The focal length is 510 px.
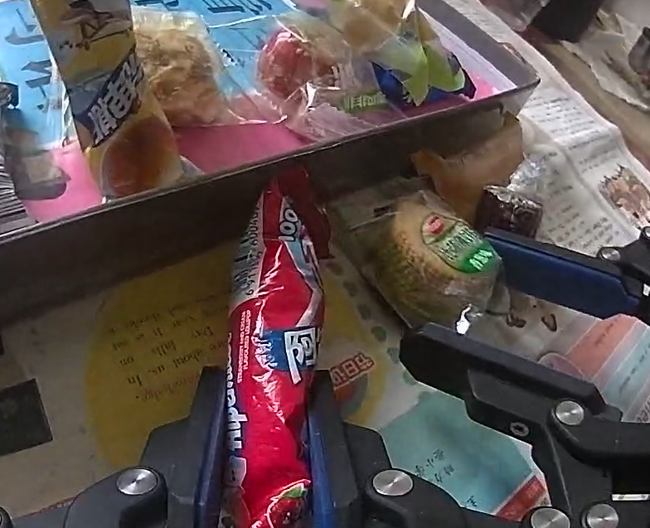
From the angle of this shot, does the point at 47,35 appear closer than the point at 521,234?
Yes

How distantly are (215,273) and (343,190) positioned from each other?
57 millimetres

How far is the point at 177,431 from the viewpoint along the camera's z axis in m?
0.093

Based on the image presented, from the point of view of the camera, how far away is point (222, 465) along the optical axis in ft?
0.303

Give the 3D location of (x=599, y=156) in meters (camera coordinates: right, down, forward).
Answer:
(0.185, -0.070, 0.302)

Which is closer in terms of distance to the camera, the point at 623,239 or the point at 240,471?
the point at 240,471

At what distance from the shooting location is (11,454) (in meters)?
0.097

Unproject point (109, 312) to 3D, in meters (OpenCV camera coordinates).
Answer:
(-0.058, 0.013, 0.128)

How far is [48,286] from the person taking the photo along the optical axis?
0.358ft

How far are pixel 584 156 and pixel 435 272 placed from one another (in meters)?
0.208

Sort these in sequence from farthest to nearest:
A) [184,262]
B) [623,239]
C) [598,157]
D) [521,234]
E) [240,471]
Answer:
1. [598,157]
2. [623,239]
3. [521,234]
4. [184,262]
5. [240,471]

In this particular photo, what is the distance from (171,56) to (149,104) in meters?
0.039

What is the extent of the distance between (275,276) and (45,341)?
62mm

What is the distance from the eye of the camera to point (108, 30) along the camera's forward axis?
0.344 feet

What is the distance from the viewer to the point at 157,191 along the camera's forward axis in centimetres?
10.8

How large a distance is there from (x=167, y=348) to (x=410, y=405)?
0.236 ft

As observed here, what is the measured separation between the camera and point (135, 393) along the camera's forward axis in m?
0.119

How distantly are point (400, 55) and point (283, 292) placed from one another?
0.104 meters

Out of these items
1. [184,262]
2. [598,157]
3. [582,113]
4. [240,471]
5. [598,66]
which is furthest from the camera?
[598,66]

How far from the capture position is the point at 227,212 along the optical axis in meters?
0.137

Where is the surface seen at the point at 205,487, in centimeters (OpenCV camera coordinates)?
(-1.9, 3.8, 7.9)

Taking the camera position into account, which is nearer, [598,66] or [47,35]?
[47,35]

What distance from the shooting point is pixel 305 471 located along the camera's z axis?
0.310 ft
